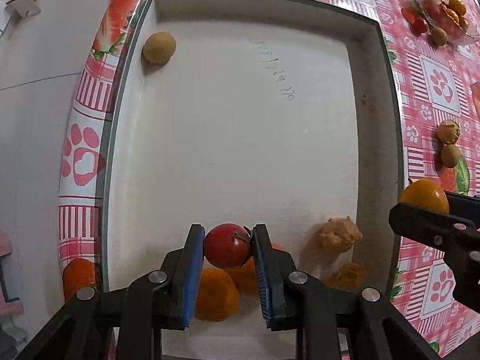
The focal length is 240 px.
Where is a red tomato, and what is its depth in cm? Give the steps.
Position in the image: (226, 245)
Edges: (226, 223), (227, 269)
Span in pixels = √((227 - 226)² + (269 - 223)²) = 46 px
Physical span ≈ 2.3 cm
Depth = focal length · physical span / span in pixels = 240 · 2.3 / 46 = 12.0 cm
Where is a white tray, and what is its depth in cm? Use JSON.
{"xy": [237, 137], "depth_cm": 17.9}
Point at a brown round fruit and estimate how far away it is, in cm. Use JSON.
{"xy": [158, 47], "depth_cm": 16.3}
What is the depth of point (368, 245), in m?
0.173
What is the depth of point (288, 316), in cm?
6.4
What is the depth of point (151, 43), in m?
0.161
